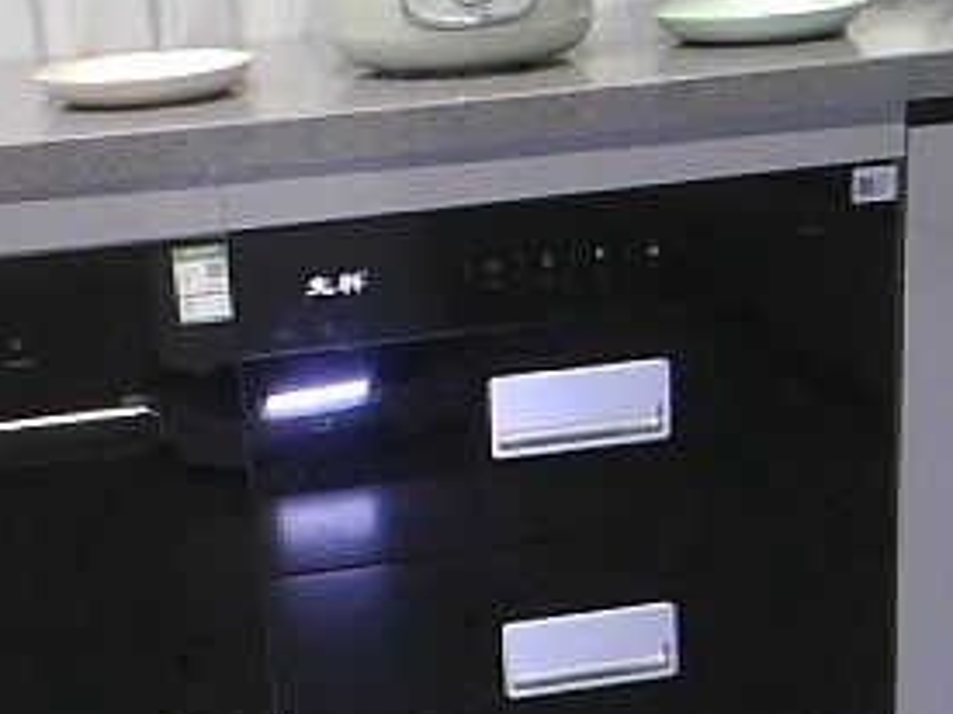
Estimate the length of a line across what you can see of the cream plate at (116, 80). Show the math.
True size ≈ 17.5 cm
Endpoints: (40, 86), (244, 70)
Size in the image = √((244 - 40)² + (86 - 70)²) = 205 px
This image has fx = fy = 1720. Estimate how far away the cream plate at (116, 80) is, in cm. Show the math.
Depth = focal length × true size / size in the image = 1720 × 17.5 / 205 = 146.8 cm
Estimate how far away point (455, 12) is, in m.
1.464
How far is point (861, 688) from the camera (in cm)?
163.6
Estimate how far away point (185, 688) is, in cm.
152.1
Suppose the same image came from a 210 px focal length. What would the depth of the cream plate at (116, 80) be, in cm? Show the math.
Depth = focal length × true size / size in the image = 210 × 17.5 / 205 = 17.9 cm
